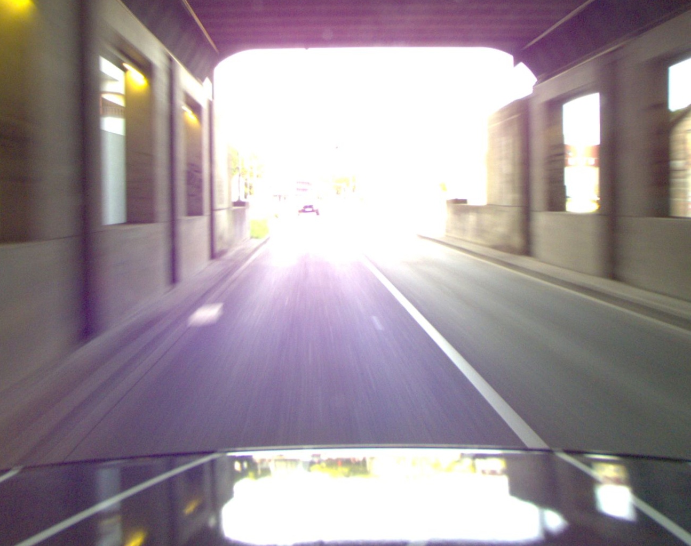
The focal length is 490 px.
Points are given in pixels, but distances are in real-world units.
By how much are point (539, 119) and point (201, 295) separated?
789 centimetres

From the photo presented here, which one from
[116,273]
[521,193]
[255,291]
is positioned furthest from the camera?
[521,193]

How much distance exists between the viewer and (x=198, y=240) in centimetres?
964

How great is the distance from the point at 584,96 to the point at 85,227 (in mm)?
8902

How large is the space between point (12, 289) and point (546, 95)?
32.9 ft

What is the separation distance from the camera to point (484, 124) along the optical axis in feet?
44.9

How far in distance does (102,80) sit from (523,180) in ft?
31.0

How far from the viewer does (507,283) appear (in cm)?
944

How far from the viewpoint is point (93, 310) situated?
497 cm

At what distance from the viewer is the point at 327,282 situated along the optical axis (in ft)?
31.4

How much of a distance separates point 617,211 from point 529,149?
11.1 ft

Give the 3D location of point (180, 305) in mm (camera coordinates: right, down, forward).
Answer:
(-2521, 469, 7263)

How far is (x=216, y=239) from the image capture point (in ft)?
37.5

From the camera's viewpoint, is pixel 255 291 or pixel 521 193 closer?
pixel 255 291

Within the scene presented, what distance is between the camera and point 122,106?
658 centimetres

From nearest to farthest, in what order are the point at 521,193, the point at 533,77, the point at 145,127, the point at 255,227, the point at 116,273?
the point at 116,273 → the point at 145,127 → the point at 533,77 → the point at 521,193 → the point at 255,227

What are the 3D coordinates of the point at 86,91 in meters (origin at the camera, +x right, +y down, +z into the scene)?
(-2.70, -1.86, 4.60)

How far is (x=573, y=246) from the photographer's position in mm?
9537

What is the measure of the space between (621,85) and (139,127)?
752cm

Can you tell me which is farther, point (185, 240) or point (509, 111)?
point (509, 111)

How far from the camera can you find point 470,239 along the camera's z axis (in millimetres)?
15627

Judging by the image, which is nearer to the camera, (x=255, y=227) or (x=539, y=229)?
(x=539, y=229)

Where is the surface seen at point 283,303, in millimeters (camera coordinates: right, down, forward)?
(-1057, 453, 7974)
